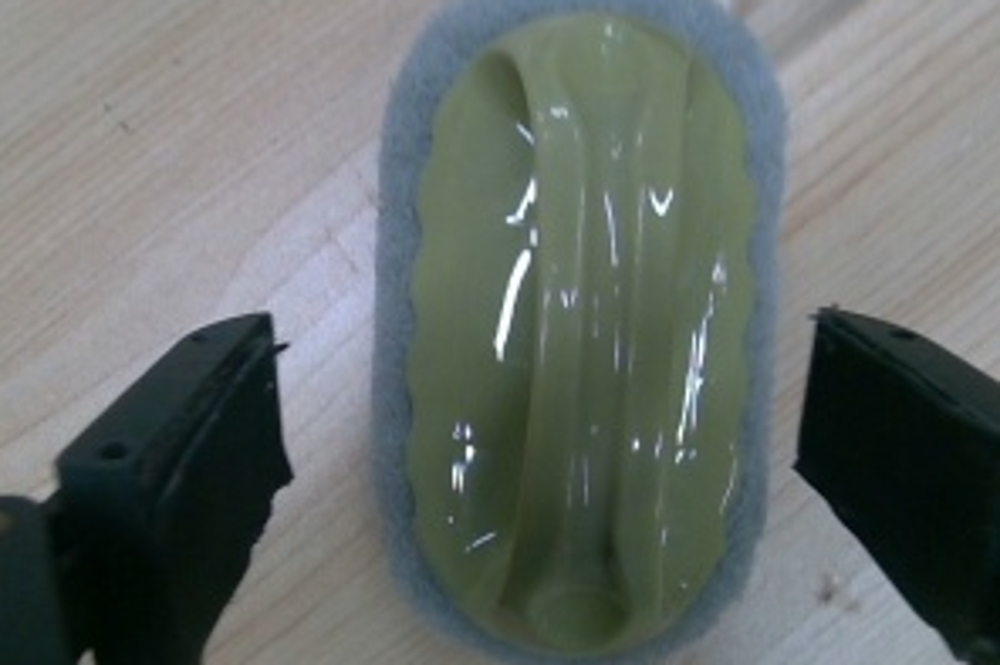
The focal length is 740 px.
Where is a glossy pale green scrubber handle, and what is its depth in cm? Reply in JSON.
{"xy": [572, 524], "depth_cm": 11.6}
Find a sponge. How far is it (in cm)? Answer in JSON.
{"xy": [552, 632], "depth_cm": 12.0}
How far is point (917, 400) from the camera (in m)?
0.078
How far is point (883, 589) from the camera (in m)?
0.157
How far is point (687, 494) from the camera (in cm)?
12.0
